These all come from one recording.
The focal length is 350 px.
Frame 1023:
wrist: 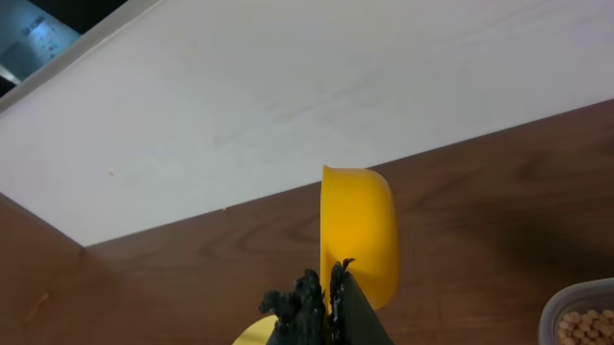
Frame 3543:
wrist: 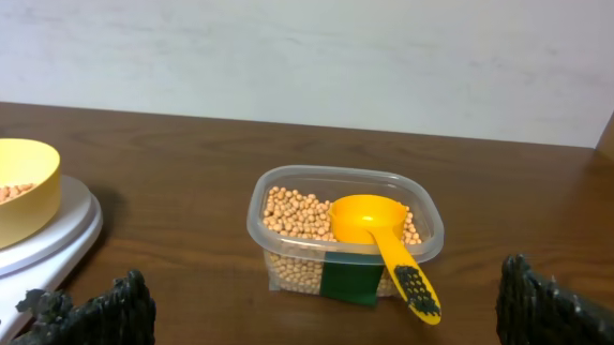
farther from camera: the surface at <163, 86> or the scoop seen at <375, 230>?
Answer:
The surface at <163, 86>.
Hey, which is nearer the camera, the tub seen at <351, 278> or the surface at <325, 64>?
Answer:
The tub seen at <351, 278>.
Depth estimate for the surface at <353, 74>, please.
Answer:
About 580 mm.
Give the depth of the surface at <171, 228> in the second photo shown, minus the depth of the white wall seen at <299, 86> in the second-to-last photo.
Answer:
-131 mm.
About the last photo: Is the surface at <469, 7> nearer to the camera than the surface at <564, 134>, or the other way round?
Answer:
The surface at <469, 7>.
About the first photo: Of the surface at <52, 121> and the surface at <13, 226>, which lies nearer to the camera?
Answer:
The surface at <52, 121>.
